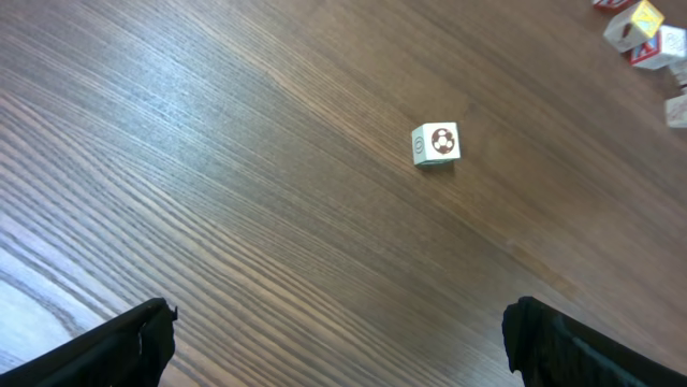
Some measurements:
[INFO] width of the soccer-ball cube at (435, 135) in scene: 4 centimetres
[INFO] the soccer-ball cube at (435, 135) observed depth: 28 centimetres
